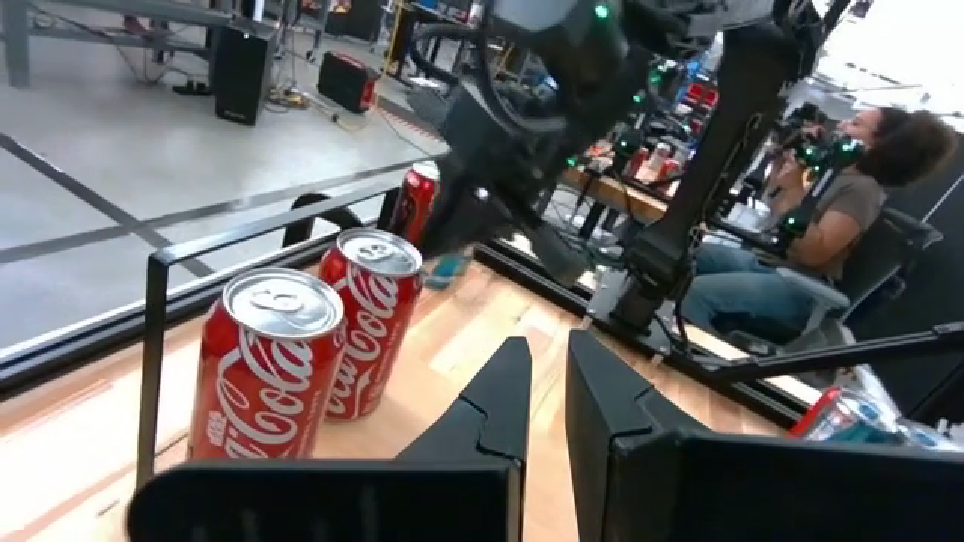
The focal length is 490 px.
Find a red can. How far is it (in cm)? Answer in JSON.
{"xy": [273, 339], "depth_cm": 21.0}
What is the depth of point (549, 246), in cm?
31.6
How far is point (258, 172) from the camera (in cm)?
287.4
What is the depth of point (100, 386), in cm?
34.5
